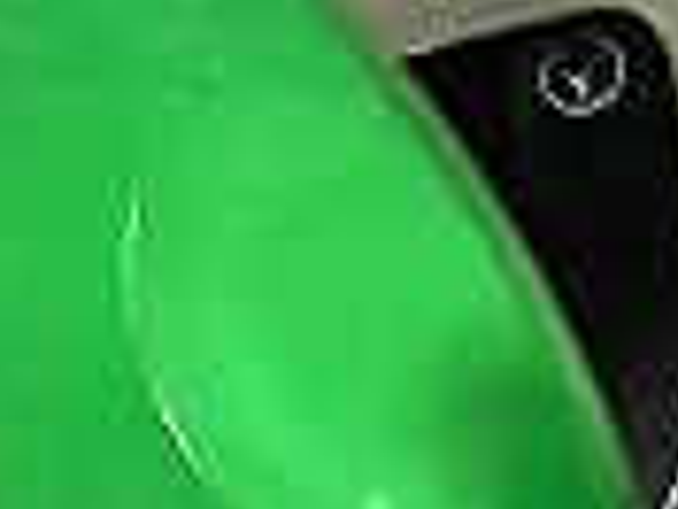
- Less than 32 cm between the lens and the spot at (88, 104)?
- Yes.
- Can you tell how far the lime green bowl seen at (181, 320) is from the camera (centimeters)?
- Somewhere near 17.5 cm.
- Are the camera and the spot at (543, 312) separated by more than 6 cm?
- Yes.
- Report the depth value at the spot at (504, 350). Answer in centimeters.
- The spot at (504, 350) sits about 12.5 cm away.
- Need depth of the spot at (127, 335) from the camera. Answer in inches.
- Somewhere near 7.1 in.
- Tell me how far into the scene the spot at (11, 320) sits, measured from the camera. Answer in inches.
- Roughly 7.1 in from the viewpoint.
